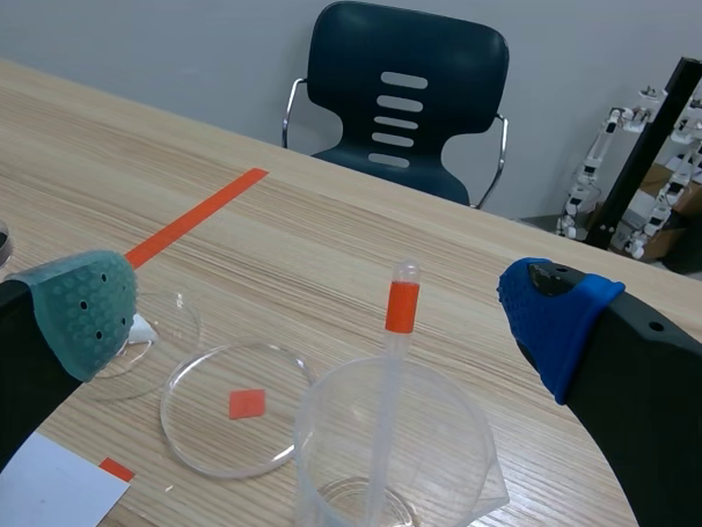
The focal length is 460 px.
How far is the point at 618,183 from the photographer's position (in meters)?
1.652

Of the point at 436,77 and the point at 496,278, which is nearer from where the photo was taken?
the point at 496,278

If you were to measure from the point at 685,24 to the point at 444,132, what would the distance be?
89.1 cm

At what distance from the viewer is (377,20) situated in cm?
100.7

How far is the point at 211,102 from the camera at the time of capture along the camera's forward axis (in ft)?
3.873

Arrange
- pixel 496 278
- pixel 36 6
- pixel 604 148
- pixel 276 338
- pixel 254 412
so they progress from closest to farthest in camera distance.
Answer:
pixel 254 412 → pixel 276 338 → pixel 496 278 → pixel 36 6 → pixel 604 148

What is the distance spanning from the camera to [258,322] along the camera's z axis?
12.99 inches

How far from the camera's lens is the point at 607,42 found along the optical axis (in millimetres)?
1345

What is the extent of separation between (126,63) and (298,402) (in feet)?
3.698

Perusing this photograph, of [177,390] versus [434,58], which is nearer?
[177,390]

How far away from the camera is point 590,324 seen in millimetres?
84

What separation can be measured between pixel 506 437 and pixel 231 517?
0.554 ft

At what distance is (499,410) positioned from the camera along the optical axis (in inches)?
11.71

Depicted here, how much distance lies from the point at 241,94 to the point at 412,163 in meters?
0.483

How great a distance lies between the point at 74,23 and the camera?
1.038 m

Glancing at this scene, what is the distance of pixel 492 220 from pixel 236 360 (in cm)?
31.4

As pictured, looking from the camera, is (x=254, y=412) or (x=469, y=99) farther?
(x=469, y=99)

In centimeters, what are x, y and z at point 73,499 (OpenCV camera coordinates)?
(-13.6, 11.6, 22.3)

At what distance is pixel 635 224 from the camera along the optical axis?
1.777 metres

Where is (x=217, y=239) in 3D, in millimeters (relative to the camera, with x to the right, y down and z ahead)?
(-117, -21, 399)

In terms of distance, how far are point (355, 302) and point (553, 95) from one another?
4.618ft

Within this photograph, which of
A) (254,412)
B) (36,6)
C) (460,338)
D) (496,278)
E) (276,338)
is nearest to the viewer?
(254,412)

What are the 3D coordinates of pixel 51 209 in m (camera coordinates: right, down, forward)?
(-0.263, -0.048, 0.400)
